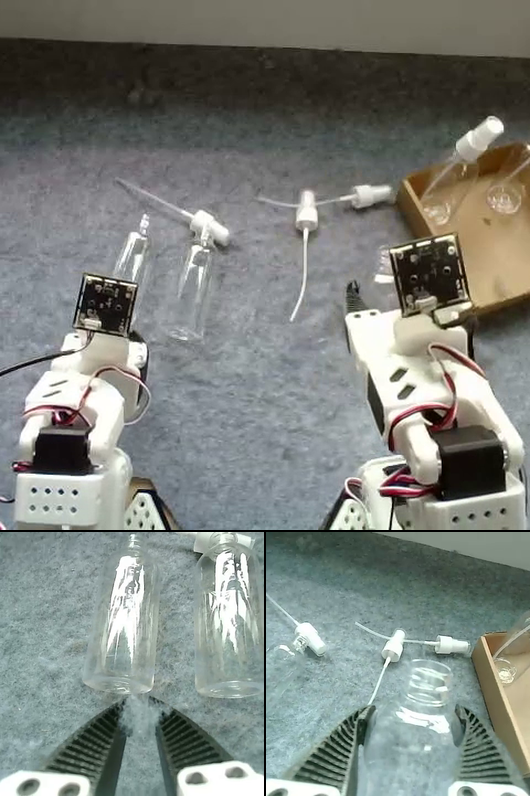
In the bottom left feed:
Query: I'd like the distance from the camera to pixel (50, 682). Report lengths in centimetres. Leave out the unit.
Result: 18.1
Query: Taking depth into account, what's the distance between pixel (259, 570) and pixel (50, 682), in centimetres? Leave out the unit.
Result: 17.3
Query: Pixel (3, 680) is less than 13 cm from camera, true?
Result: No
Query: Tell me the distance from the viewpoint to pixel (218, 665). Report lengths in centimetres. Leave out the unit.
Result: 12.9
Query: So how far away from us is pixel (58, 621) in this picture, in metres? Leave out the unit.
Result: 0.197
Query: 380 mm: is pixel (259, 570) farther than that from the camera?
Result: No
